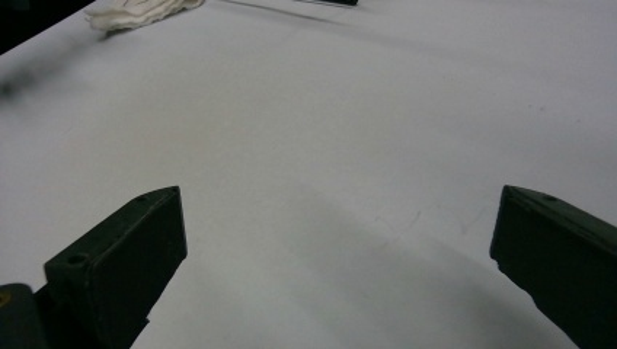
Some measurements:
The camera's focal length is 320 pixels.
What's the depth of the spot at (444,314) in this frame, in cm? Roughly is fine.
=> I'd say 11 centimetres.
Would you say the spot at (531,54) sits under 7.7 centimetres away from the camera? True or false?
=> False
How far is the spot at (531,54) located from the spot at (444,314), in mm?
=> roughly 153 millimetres
